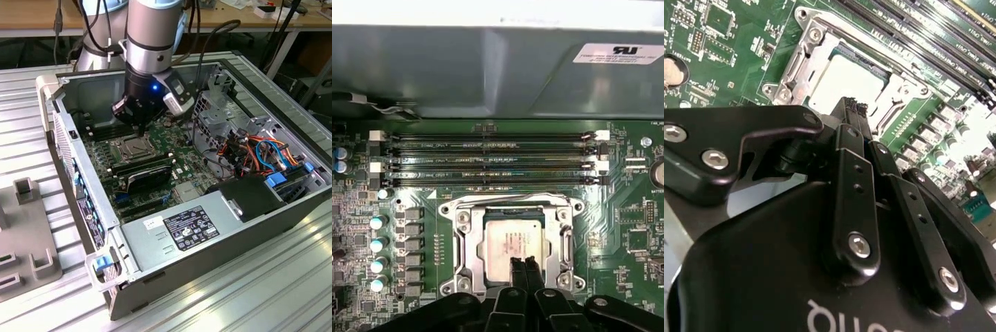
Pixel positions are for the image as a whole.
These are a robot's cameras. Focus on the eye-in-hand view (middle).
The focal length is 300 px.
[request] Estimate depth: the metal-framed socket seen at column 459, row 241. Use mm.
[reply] 204 mm
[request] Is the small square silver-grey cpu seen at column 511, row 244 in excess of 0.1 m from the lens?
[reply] yes
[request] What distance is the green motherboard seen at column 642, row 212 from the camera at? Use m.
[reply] 0.214 m
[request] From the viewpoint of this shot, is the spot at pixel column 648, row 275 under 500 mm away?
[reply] yes
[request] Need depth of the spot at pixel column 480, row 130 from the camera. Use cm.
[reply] 21.0 cm
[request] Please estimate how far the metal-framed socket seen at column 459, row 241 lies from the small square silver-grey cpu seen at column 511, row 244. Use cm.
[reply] 3.6 cm
